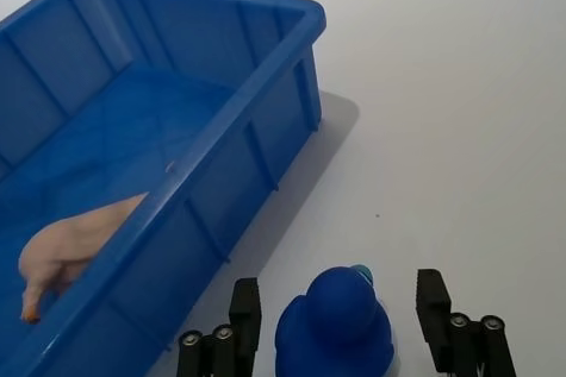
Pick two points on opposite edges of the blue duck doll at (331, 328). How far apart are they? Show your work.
Physical size ≈ 4.5 cm
Edge pixels: (275, 334), (390, 322)
Apparent size = sqrt((390 - 275)^2 + (334 - 322)^2) = 116 px
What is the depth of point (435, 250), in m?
0.221
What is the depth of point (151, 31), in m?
0.302
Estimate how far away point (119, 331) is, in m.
0.171
